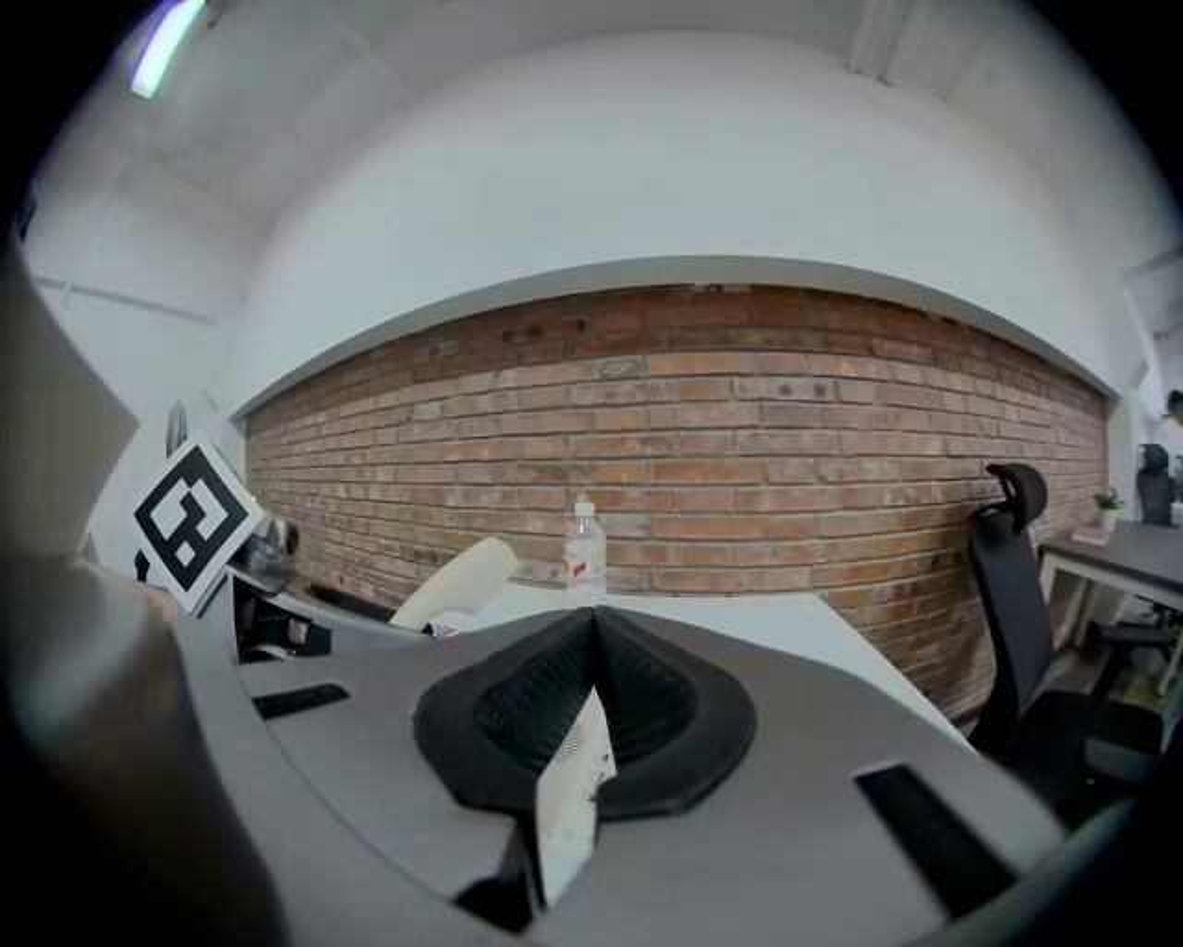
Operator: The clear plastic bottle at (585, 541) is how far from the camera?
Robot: Roughly 46 centimeters
